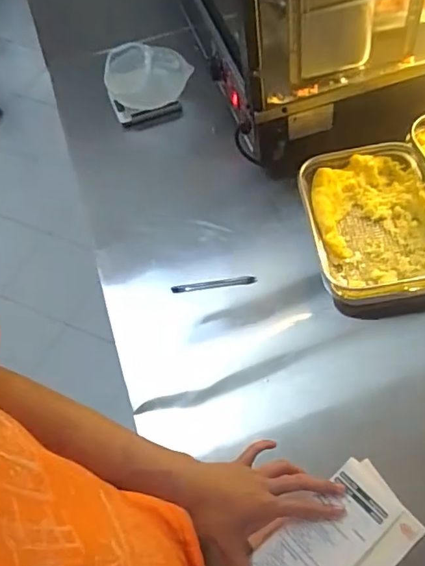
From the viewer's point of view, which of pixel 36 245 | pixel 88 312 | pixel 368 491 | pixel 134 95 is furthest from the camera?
pixel 36 245

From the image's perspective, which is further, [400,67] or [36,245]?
[36,245]

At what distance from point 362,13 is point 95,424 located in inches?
27.93

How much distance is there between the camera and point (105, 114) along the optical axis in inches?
56.32

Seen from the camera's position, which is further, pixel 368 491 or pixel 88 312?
pixel 88 312

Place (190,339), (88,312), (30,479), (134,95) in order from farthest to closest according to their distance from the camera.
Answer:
(88,312), (134,95), (190,339), (30,479)

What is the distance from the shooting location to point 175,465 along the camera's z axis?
1.580 feet

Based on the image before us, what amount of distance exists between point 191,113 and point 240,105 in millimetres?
191

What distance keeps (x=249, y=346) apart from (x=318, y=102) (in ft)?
1.378

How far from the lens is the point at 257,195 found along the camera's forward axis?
46.52 inches

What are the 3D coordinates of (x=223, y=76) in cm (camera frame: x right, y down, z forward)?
(2.8, -37.4, 101.5)

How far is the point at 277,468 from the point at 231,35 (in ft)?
2.540

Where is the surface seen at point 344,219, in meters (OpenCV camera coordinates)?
(0.234, -0.106, 0.891)

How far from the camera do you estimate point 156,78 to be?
3.539ft

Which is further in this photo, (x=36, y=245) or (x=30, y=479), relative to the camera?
(x=36, y=245)

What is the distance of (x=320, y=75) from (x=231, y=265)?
13.53 inches

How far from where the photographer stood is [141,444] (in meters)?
0.482

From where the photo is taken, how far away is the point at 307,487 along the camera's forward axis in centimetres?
52.4

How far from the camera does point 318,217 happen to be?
0.833 meters

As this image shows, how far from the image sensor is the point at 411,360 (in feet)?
2.637

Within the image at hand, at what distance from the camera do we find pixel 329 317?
817mm

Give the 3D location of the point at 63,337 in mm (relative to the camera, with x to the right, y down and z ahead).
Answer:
(-474, 189, 1700)

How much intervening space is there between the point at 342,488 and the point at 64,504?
0.333 meters
